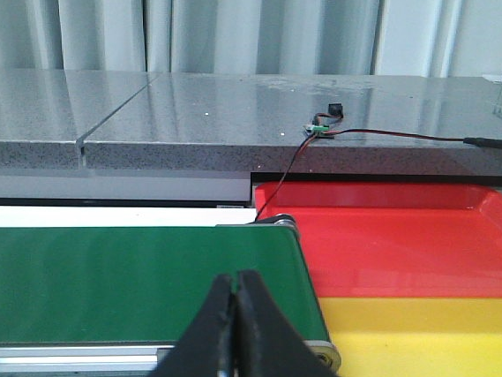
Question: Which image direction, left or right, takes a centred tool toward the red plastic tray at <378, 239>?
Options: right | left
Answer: right

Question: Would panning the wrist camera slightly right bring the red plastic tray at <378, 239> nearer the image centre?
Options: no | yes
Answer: yes

